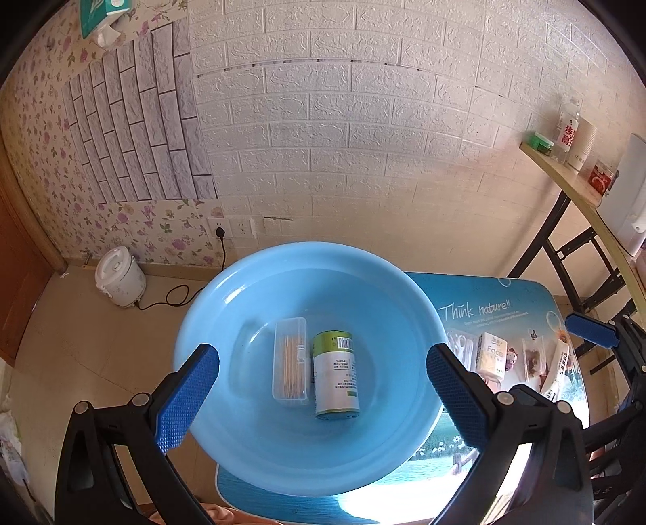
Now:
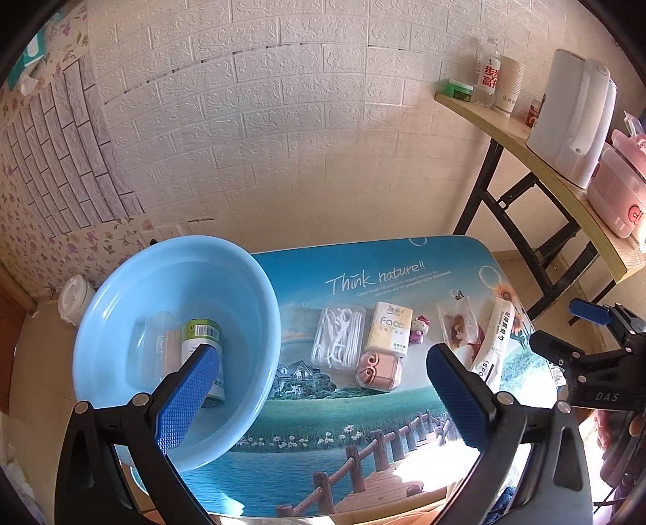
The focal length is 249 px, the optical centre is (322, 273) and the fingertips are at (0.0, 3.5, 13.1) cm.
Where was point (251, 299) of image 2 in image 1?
[405, 318]
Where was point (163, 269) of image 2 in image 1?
[294, 272]
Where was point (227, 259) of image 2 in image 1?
[378, 275]
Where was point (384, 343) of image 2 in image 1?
[490, 368]
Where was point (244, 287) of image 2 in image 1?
[397, 306]
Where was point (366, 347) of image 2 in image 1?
[477, 370]
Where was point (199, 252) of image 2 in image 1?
[342, 262]
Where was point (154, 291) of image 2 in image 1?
[276, 293]
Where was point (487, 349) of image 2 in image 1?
[551, 381]
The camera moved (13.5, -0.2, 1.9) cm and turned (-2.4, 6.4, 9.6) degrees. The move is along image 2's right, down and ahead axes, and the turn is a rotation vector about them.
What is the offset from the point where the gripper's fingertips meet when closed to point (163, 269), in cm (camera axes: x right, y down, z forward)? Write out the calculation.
In image 1: (294, 272)
Lens distortion: too large to triangulate
Estimated depth ≈ 26.9 cm
Right of the camera ≈ -20.1 cm
Down from the camera ≈ -0.4 cm
Offset = (right, down, depth) - fingertips = (-20.1, -0.4, 26.9) - (0.0, 3.5, 13.1) = (-20.1, -3.9, 13.8) cm
Would the fingertips close on that exact spot? no
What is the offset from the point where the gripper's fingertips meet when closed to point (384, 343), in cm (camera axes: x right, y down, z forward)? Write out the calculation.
In image 1: (490, 368)
Lens distortion: too large to triangulate
Estimated depth ≈ 25.7 cm
Right of the camera ≈ 6.8 cm
Down from the camera ≈ 7.6 cm
Offset = (right, down, depth) - fingertips = (6.8, 7.6, 25.7) - (0.0, 3.5, 13.1) = (6.8, 4.1, 12.6) cm
Would the fingertips close on that exact spot? no
